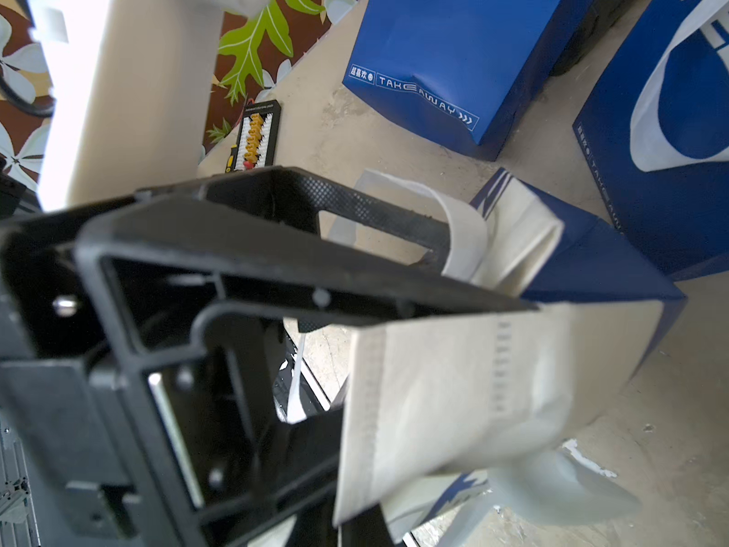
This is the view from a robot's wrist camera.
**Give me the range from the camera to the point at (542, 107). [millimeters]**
427 millimeters

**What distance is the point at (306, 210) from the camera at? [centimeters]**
12.0 centimeters

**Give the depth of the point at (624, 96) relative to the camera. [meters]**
0.314 meters

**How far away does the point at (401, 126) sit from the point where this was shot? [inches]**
16.7 inches

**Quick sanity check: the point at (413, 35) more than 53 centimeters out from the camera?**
no

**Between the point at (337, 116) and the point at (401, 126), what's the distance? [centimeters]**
13.2 centimeters

